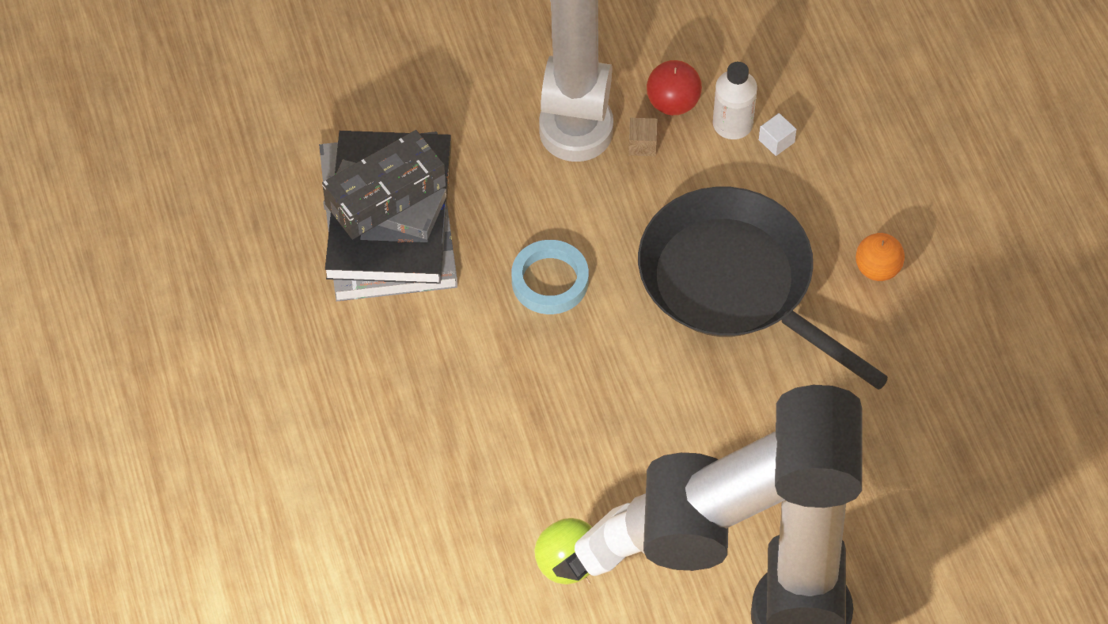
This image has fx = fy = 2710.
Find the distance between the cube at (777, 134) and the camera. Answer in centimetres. 382
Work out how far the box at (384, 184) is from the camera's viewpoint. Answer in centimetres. 367
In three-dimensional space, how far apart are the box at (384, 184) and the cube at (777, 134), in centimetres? 57
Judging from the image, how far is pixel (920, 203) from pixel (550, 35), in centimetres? 60
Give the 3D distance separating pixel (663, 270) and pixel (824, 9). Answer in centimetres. 51
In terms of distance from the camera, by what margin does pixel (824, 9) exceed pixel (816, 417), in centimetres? 93
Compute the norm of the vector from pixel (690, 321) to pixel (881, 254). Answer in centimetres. 27
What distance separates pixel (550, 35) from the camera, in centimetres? 396
